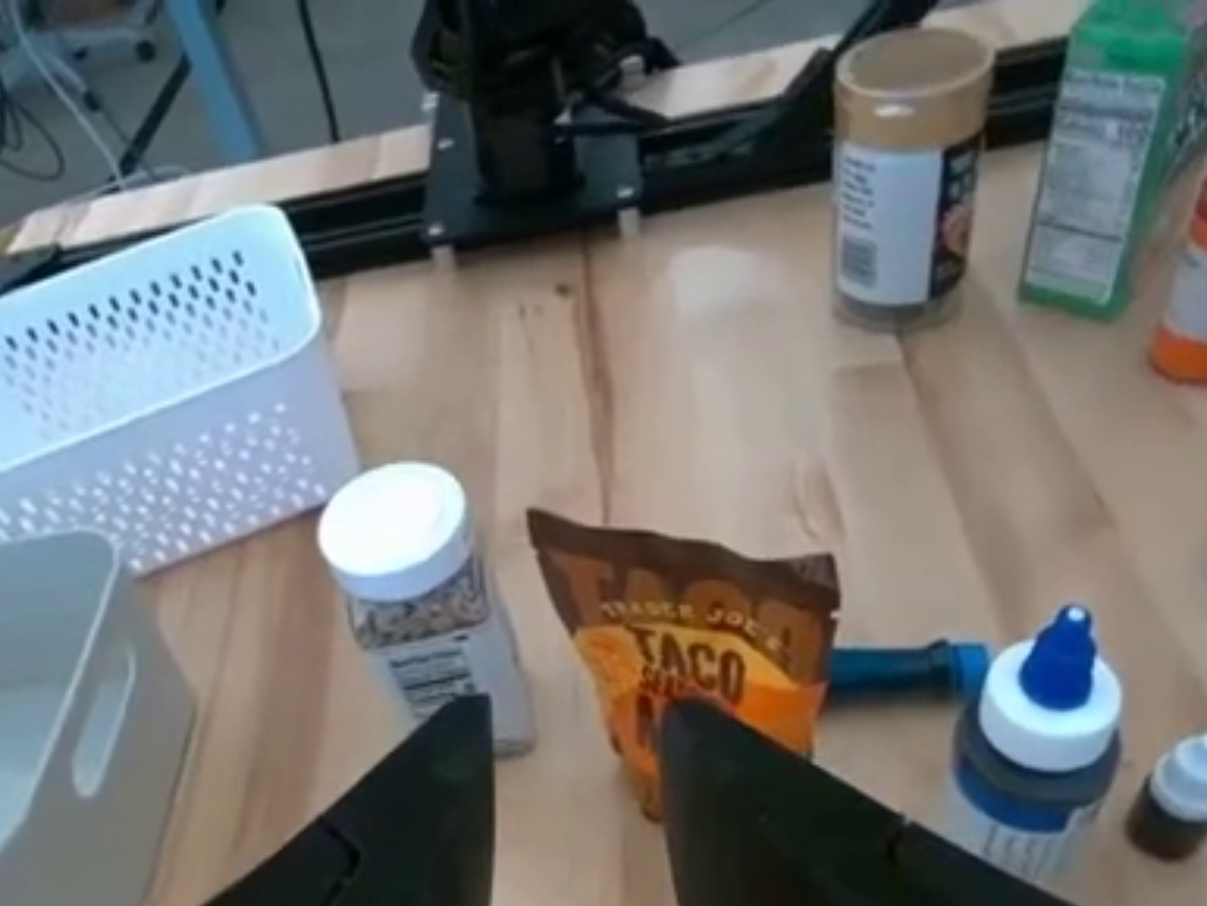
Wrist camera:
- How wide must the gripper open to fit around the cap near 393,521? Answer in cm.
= 4.5
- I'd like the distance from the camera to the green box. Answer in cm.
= 36.2
